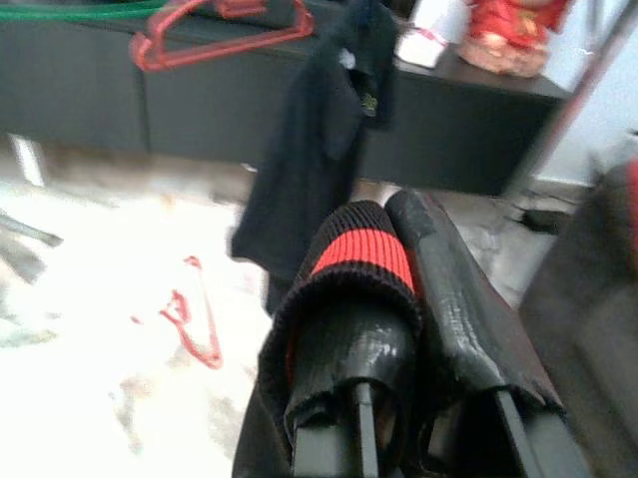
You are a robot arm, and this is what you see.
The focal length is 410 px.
Along the camera's viewing axis, pixel (76,202) is 46.8 inches out.
Pixel (179,133) is at a depth of 40.2 inches.
From where the picture was taken, pixel (319,77) is about 19.8 inches away.
